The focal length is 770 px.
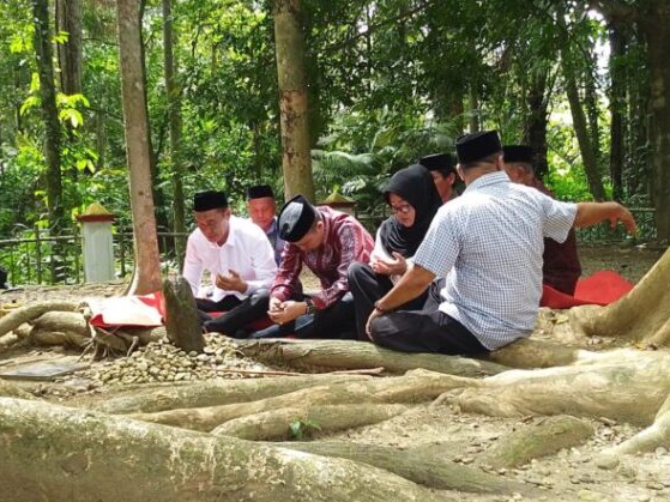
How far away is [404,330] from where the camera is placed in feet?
15.8

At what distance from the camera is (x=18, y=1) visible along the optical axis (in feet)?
51.3

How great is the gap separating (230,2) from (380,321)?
10.2 metres

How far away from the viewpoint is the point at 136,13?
6.51 metres

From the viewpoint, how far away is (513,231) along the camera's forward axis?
4.49 metres

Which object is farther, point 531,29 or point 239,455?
point 531,29

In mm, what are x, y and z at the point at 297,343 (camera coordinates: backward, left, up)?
(-5141, 247, -614)

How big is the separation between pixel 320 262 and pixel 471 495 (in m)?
3.27

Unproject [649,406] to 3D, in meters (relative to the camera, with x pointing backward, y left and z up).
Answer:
(-3.37, -1.36, -0.68)

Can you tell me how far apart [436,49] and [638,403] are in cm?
824

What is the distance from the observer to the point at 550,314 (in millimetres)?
5499

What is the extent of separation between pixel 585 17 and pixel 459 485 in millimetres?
8783

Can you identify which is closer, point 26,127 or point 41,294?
point 41,294

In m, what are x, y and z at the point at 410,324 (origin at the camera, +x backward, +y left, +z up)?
(-4.79, -0.47, -0.45)

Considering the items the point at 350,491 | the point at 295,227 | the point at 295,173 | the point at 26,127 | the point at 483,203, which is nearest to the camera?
the point at 350,491

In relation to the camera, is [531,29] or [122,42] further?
[531,29]

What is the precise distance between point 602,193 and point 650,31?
23.2 feet

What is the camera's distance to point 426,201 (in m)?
5.48

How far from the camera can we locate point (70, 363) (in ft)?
18.7

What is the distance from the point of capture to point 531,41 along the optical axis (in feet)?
32.6

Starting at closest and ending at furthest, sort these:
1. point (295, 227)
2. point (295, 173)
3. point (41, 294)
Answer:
point (295, 227), point (295, 173), point (41, 294)

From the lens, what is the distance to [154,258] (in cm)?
673

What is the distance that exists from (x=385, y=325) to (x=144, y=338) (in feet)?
6.35
